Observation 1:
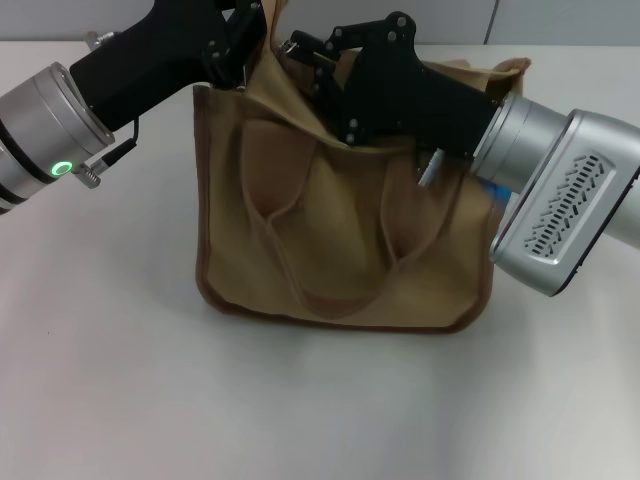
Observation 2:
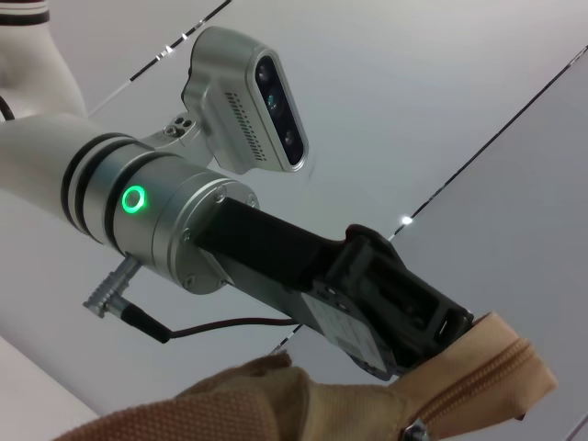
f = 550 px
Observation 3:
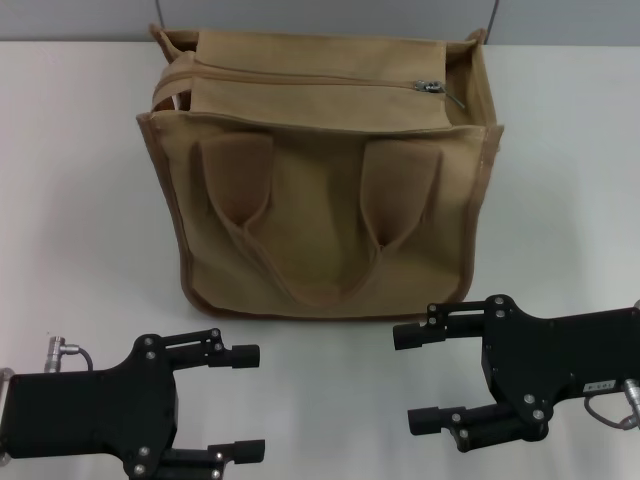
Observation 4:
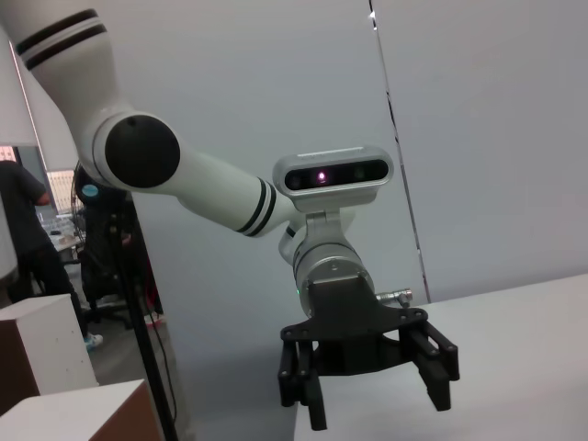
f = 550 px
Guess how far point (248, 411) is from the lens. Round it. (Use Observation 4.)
Somewhere near 95 cm.
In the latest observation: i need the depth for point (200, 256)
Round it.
That's 91 cm.
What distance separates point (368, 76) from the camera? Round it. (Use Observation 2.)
Maybe 80 cm.
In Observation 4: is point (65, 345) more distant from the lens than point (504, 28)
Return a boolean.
true
